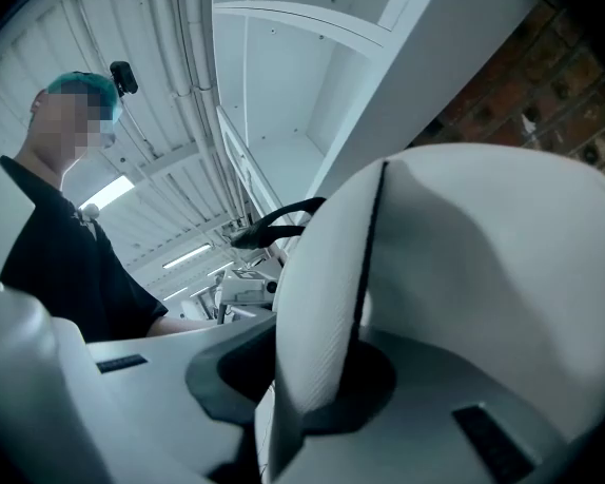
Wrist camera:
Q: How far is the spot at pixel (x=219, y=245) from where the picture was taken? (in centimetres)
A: about 390.2cm
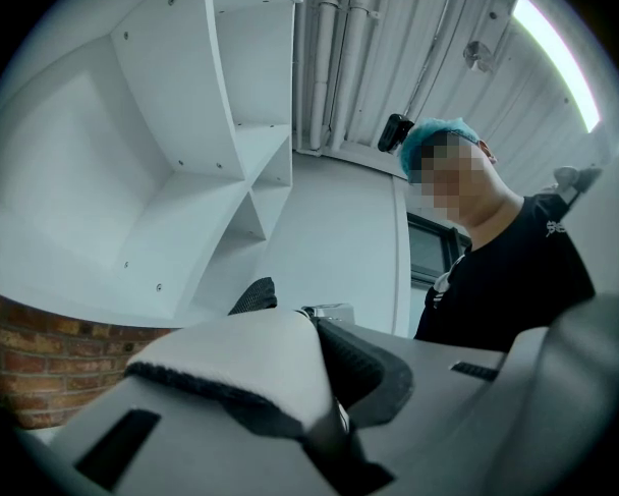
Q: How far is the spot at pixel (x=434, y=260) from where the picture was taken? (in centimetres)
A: about 148.3cm
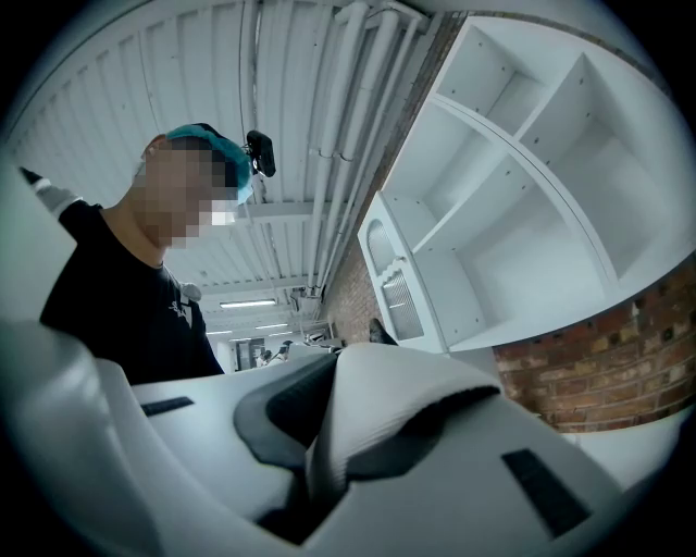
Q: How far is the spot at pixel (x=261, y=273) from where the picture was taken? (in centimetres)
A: about 301.7cm
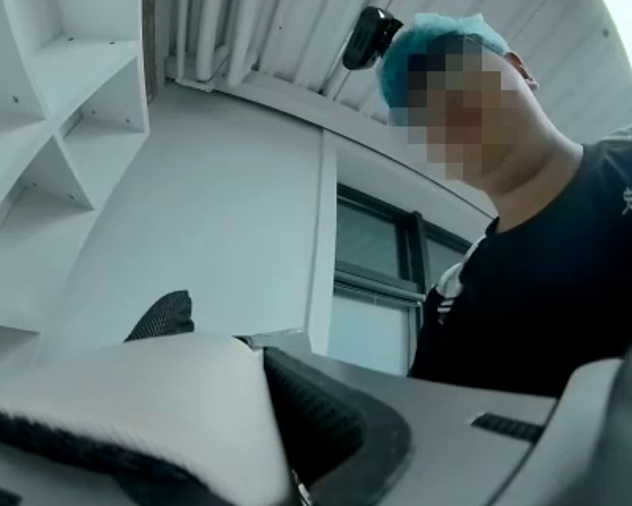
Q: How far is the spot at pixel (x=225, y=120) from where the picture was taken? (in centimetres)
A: about 117.1cm
